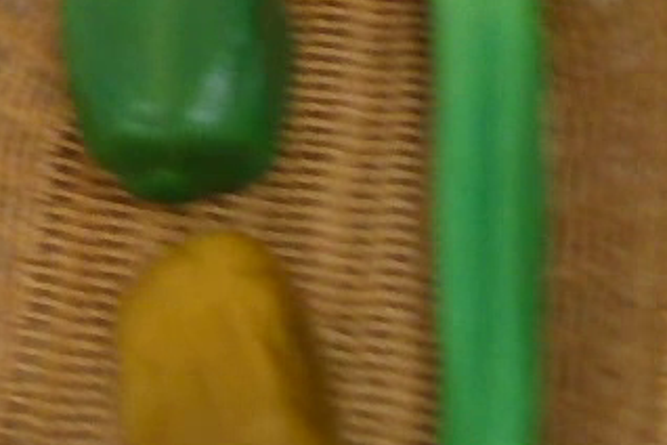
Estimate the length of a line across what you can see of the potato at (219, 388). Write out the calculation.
True size ≈ 5.6 cm
Edges: (120, 404), (321, 373)
Size in pixels = sqrt((321 - 120)^2 + (404 - 373)^2) = 203 px
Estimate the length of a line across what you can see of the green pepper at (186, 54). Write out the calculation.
True size ≈ 6.7 cm
Edges: (63, 54), (290, 54)
Size in pixels = 290 - 63 = 227 px
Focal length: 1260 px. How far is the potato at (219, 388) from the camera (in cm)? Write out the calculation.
Depth = focal length * true size / size in pixels = 1260 * 5.6 / 203 = 34.8 cm
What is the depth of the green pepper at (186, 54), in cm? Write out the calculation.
Depth = focal length * true size / size in pixels = 1260 * 6.7 / 227 = 37.2 cm
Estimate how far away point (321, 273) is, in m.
0.381
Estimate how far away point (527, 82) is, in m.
0.357
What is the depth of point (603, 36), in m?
0.352
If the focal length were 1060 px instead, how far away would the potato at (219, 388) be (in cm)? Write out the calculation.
Depth = focal length * true size / size in pixels = 1060 * 5.6 / 203 = 29.2 cm
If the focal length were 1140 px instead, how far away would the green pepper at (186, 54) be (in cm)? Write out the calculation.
Depth = focal length * true size / size in pixels = 1140 * 6.7 / 227 = 33.6 cm
